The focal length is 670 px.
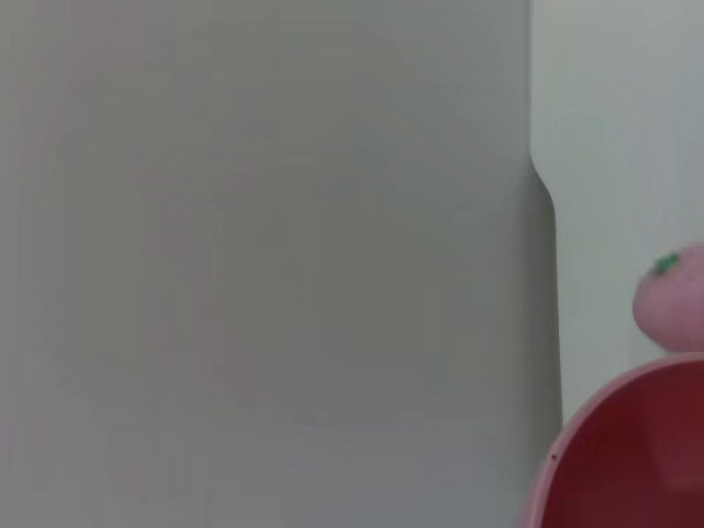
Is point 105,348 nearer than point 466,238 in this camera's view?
Yes

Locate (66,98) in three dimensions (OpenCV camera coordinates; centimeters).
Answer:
(-15.0, -9.1, 36.5)

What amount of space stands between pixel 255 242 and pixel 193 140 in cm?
7.0

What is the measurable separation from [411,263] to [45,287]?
220mm

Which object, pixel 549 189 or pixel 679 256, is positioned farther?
pixel 549 189

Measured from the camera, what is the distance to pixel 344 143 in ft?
1.434

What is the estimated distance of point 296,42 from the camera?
1.437 ft

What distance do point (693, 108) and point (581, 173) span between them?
3.44 inches

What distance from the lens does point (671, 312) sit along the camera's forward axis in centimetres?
32.2

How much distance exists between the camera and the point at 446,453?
42.7 cm

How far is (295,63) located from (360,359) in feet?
0.638

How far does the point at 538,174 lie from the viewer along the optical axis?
0.483m

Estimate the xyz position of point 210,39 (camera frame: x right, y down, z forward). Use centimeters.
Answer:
(-8.2, -13.9, 41.2)

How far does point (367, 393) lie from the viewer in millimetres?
410

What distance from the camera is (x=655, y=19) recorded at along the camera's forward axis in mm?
395

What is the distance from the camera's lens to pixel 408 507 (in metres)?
0.408
